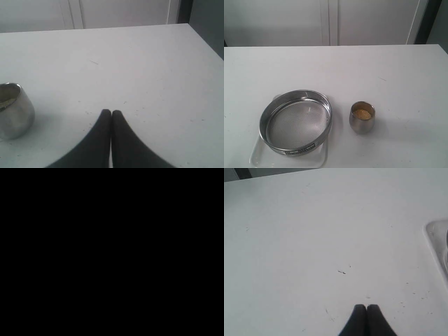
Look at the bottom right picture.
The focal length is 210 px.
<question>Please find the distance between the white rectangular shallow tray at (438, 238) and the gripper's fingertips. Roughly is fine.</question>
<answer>27 cm</answer>
